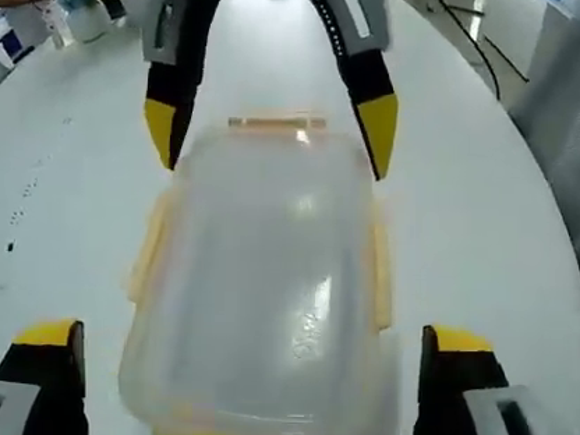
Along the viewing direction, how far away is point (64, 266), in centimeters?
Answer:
20.7 centimeters
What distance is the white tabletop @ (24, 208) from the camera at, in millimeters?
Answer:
247 millimeters
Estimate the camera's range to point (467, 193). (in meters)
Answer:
0.226 meters
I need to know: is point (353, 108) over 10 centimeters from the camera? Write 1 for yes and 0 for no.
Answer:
1
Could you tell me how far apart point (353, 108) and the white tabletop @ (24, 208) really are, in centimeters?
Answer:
36.9 centimeters
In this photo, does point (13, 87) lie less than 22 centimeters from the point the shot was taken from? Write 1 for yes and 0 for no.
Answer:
0
